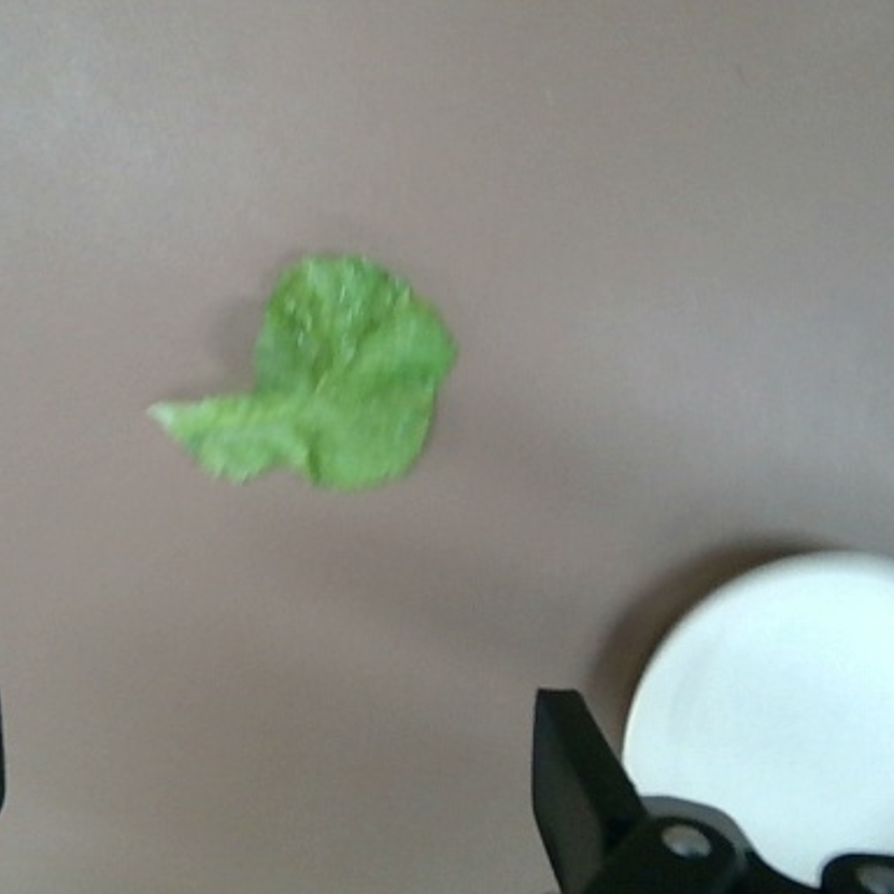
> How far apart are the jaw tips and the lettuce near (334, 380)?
343 mm
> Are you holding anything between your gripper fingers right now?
No, nothing.
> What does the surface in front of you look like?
A plain, smooth, brownish-grey surface.
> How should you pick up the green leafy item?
Pinch it gently with light force so the soft leaf doesn't tear or get crushed.
